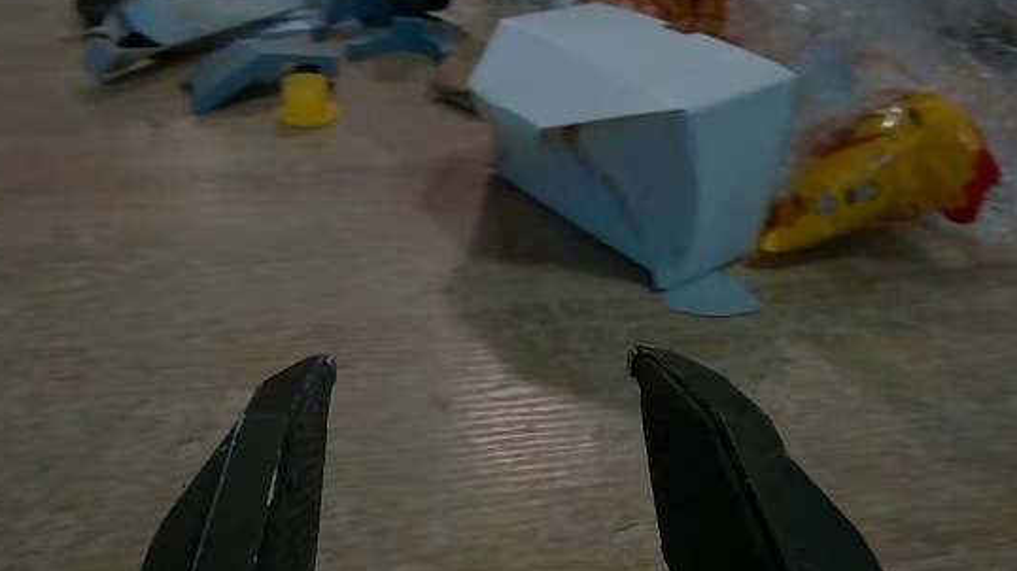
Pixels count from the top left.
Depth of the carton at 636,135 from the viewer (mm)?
The camera is 219 millimetres from the carton at 636,135.
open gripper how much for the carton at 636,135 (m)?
0.098 metres or so.
